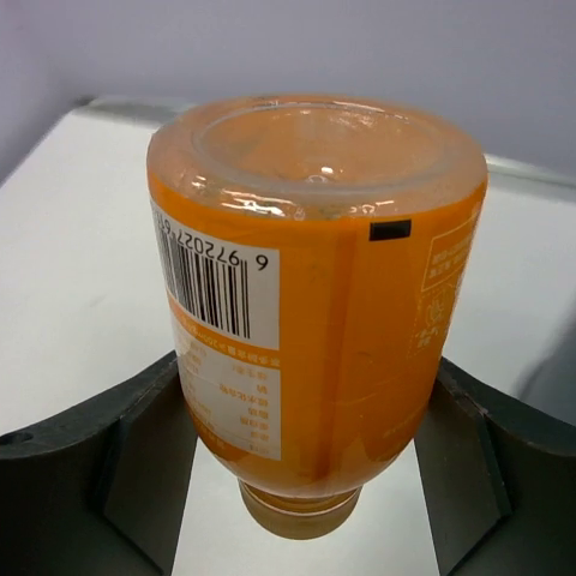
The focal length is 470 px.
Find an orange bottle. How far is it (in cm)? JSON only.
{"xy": [309, 300], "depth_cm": 7.1}
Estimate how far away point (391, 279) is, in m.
0.072
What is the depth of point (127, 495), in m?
0.086
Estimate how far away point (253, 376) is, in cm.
8.1
